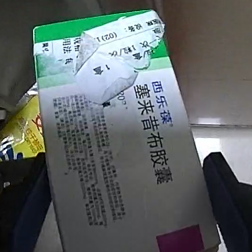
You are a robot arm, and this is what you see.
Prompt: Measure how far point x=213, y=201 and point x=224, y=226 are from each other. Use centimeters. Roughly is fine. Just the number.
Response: 1

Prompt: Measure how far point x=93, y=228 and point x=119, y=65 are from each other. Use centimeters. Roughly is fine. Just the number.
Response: 6

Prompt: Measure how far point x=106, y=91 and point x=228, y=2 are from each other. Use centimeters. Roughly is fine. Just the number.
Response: 16

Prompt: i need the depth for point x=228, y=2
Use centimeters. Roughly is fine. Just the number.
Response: 20

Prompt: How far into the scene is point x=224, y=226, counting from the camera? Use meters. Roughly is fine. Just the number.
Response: 0.09

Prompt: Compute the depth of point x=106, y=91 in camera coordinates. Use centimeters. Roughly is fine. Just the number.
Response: 10

